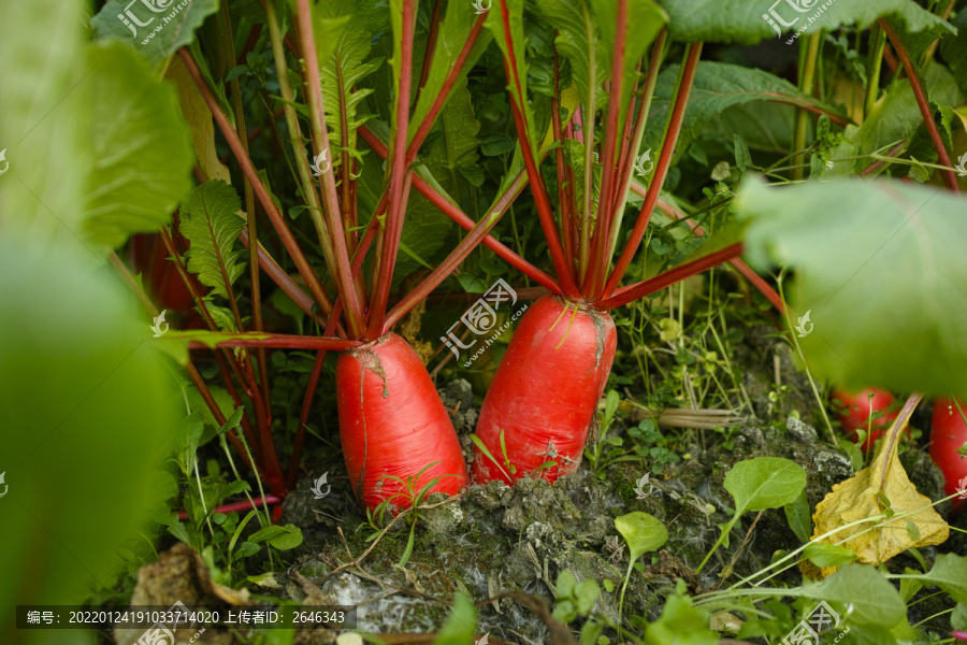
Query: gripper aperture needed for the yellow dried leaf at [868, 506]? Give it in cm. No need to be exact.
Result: 7 cm
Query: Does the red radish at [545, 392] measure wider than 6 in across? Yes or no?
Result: No
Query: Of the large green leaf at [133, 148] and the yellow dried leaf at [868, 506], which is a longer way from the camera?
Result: The yellow dried leaf
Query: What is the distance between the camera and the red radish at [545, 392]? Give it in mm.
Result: 499 mm
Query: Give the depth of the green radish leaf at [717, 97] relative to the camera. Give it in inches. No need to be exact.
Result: 24 in
